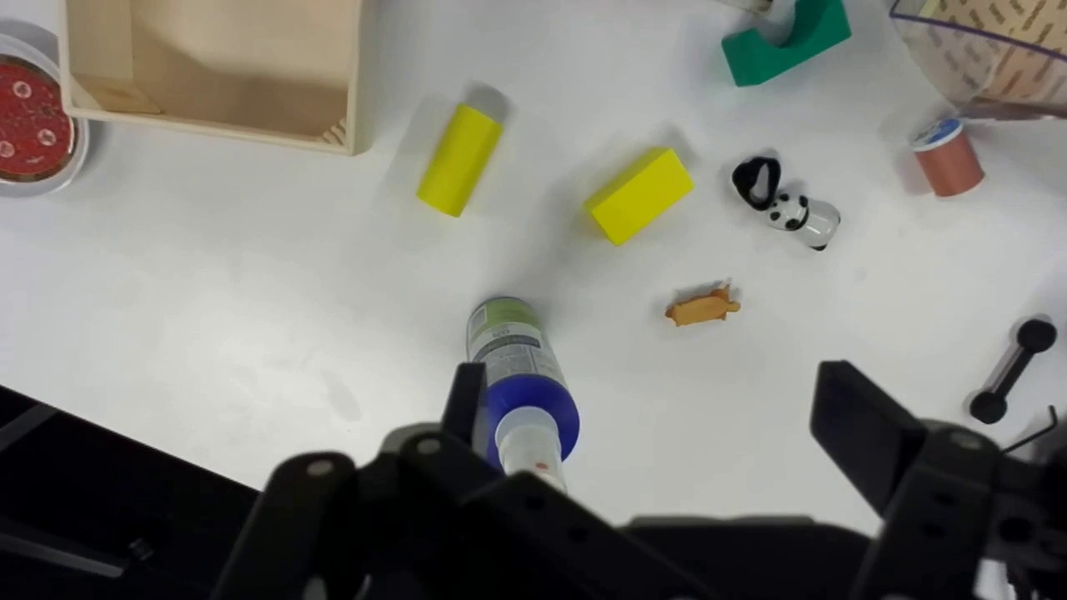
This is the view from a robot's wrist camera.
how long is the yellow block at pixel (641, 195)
roughly 6.0cm

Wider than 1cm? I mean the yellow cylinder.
yep

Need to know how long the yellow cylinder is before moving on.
roughly 5.9cm

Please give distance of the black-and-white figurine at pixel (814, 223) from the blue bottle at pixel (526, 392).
roughly 24.7cm

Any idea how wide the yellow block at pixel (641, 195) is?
roughly 3.4cm

